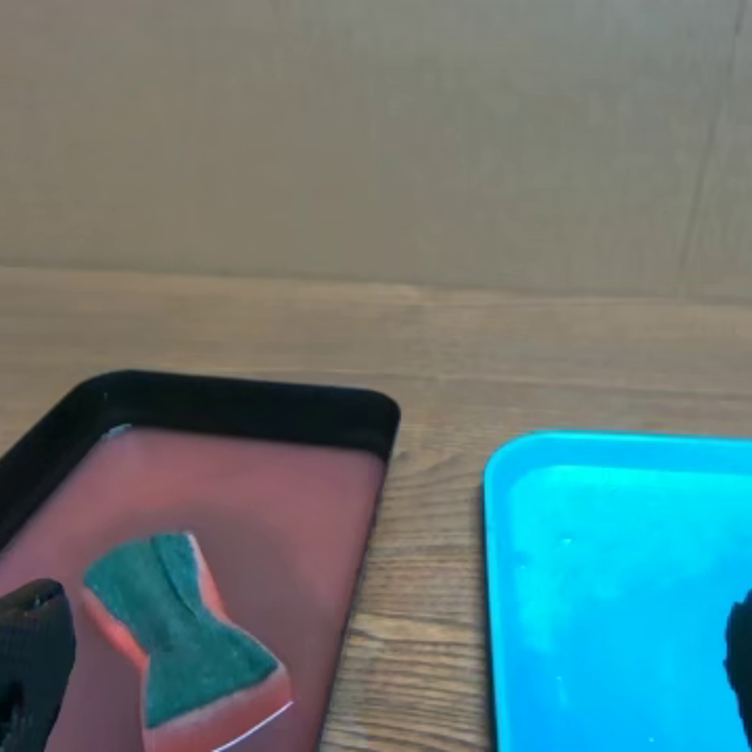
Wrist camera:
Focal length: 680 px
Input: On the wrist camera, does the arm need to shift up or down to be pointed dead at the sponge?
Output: Down.
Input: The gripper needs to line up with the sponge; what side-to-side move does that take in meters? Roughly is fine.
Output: 0.07 metres to the left.
